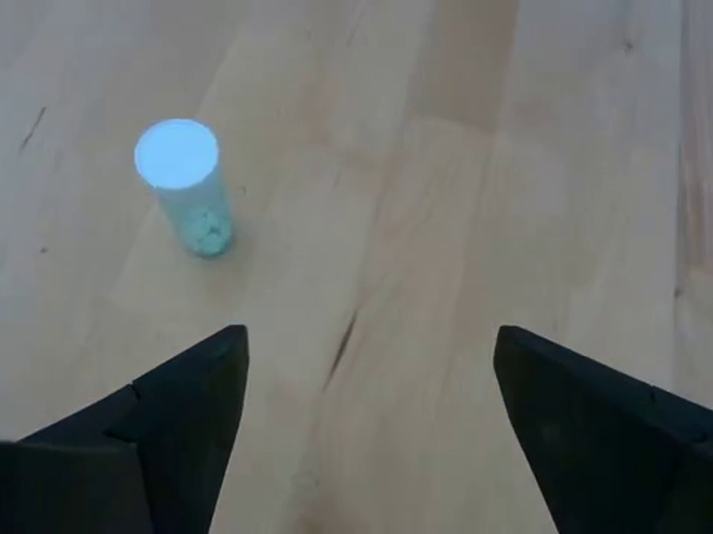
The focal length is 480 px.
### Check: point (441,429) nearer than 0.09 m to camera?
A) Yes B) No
B

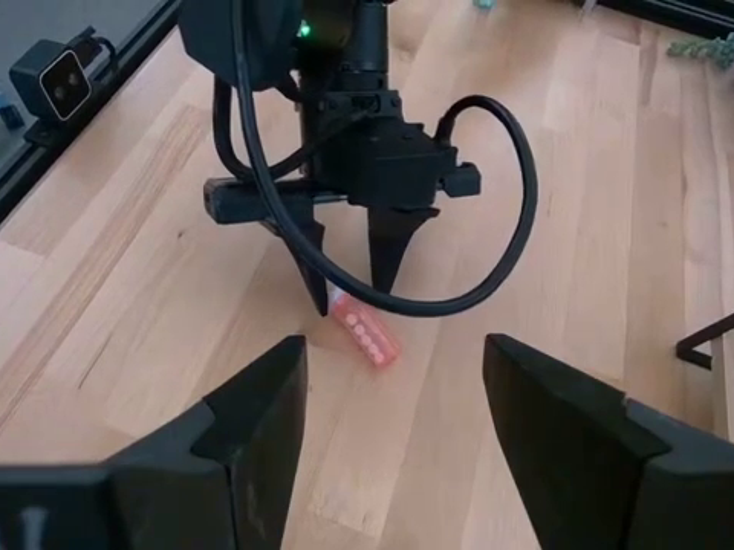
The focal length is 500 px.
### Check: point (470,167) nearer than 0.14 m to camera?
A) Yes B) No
B

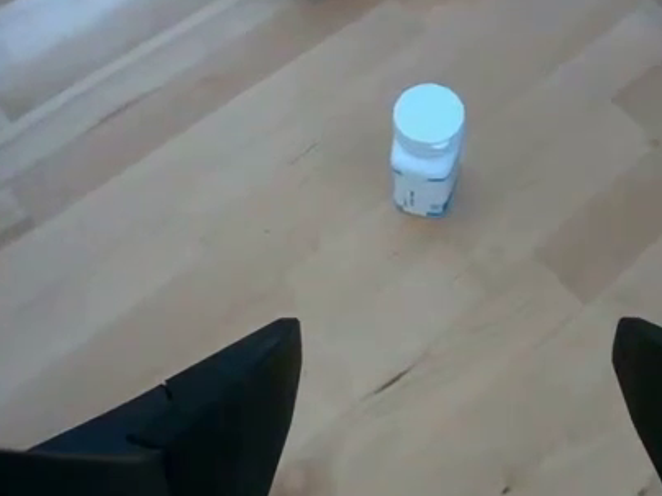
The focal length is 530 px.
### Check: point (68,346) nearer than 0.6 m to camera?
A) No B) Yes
B

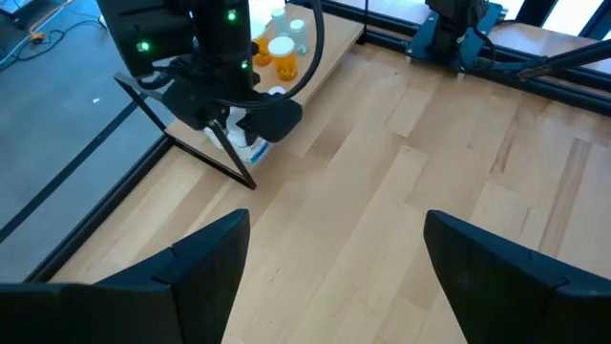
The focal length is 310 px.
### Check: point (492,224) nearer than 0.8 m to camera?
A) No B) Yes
B

